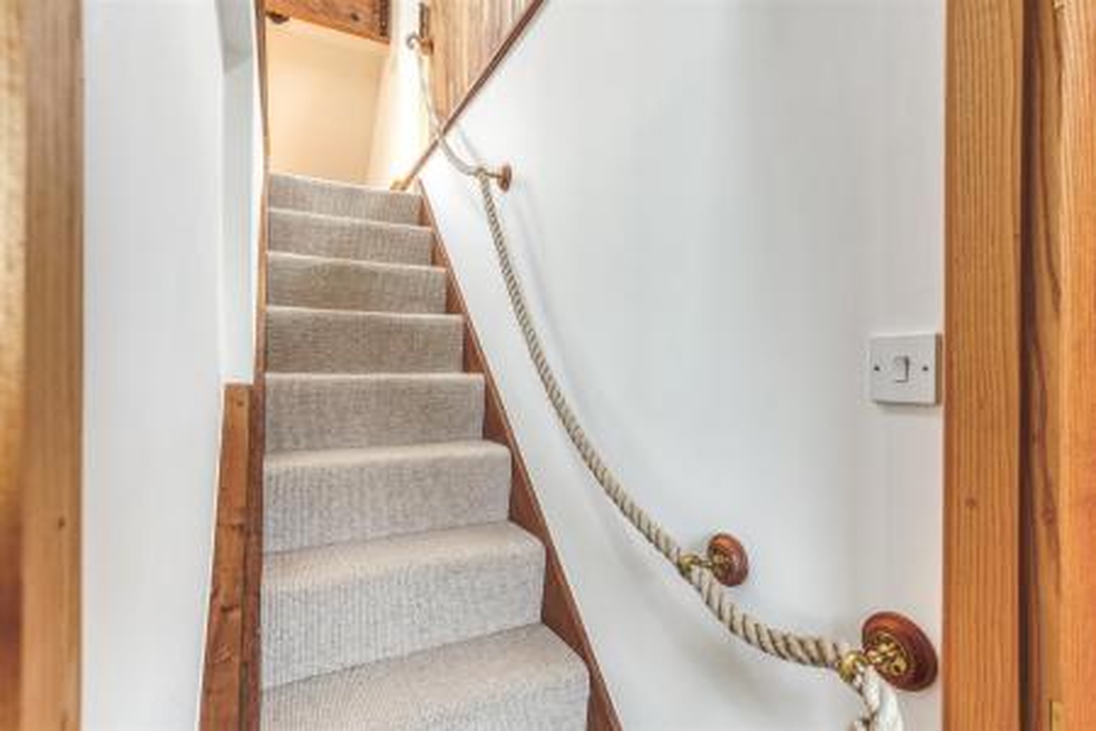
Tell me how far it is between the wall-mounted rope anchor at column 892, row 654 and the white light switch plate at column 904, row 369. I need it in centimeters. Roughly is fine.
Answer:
About 34 cm.
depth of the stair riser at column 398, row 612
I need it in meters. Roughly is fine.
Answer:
About 1.47 m.
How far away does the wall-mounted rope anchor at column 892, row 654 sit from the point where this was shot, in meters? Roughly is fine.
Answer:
About 0.81 m.
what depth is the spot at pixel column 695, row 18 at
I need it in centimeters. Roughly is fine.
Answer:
About 116 cm.
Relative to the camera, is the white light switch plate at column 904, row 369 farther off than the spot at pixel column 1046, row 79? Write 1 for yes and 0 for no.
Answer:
1
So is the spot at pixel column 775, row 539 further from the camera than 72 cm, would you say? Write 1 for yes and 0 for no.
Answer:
1
